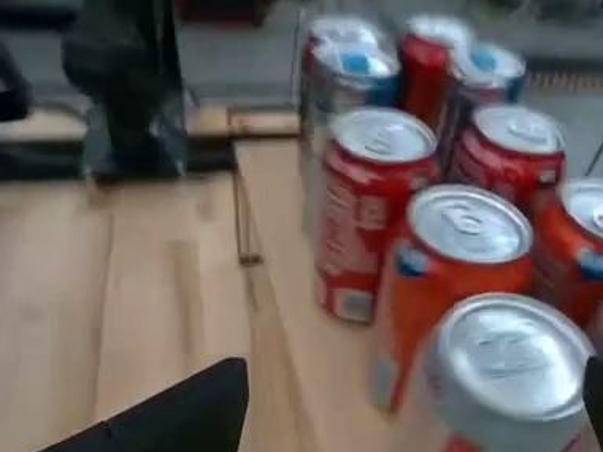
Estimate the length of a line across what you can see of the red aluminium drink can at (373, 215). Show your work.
Real span ≈ 12.7 cm
Edges: (361, 320), (387, 109)
Apparent span = √((387 - 361)² + (320 - 109)²) = 213 px
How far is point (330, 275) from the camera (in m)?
0.309
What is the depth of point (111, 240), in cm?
57.1
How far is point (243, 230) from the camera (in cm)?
61.0
